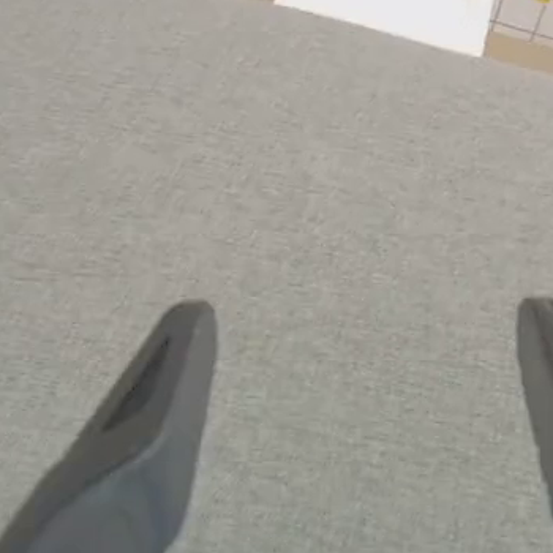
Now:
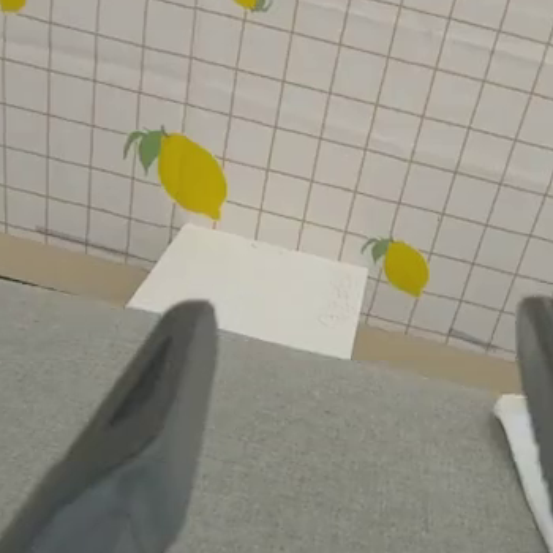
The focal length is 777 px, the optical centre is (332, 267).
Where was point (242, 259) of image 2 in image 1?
out of view
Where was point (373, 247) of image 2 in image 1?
out of view
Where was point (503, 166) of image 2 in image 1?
out of view
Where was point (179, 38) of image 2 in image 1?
out of view
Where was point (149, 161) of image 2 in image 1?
out of view
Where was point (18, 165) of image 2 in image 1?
out of view
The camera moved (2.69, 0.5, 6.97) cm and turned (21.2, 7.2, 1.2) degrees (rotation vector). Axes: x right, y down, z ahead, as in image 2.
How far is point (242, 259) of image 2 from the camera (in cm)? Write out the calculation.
Match in image 1: out of view, so can't triangulate
Estimated depth ≈ 86.7 cm
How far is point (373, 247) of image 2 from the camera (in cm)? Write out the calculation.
Match in image 1: out of view, so can't triangulate
Estimated depth ≈ 88.5 cm
